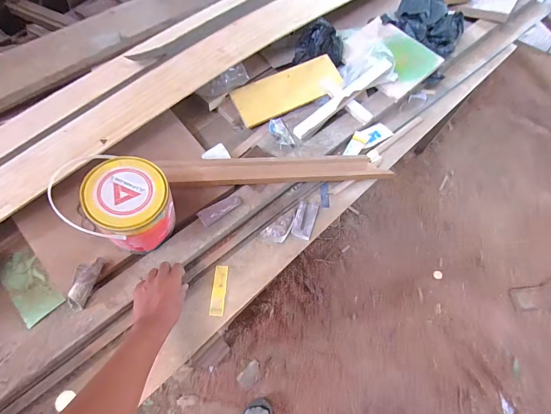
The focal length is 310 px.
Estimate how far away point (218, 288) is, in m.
0.70
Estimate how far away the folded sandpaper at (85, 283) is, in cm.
63.9
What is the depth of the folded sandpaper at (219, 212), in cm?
73.6
